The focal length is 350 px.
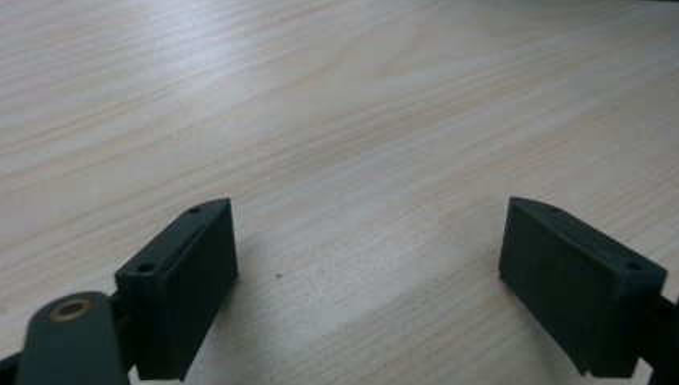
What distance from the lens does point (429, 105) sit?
139 mm

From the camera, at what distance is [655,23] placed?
16.5 cm

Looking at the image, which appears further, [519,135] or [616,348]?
[519,135]

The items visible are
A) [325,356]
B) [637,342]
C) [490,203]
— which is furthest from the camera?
[490,203]

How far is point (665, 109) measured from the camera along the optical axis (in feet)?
0.456

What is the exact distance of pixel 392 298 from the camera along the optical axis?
10.2 cm

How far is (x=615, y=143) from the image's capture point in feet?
0.428

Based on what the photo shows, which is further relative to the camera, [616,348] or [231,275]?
[231,275]

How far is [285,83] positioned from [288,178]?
46 millimetres

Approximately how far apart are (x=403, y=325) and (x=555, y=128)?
0.317 ft

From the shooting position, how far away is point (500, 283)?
10.4cm

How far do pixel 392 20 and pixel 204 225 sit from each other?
5.38 inches

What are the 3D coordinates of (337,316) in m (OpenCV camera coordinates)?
(-0.001, 0.035, 0.099)

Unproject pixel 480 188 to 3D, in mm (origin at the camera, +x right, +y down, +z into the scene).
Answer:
(49, -1, 120)

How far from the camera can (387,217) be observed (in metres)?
0.115

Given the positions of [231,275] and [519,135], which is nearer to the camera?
[231,275]

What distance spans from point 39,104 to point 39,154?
2.6 centimetres

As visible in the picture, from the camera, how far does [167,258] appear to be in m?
0.062

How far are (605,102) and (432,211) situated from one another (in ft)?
0.300

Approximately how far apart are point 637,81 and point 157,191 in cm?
19.5

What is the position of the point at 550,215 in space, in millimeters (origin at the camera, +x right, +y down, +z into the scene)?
(48, 5, 79)

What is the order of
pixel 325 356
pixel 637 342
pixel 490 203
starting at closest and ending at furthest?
pixel 637 342 < pixel 325 356 < pixel 490 203

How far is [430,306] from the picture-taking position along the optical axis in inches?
3.98
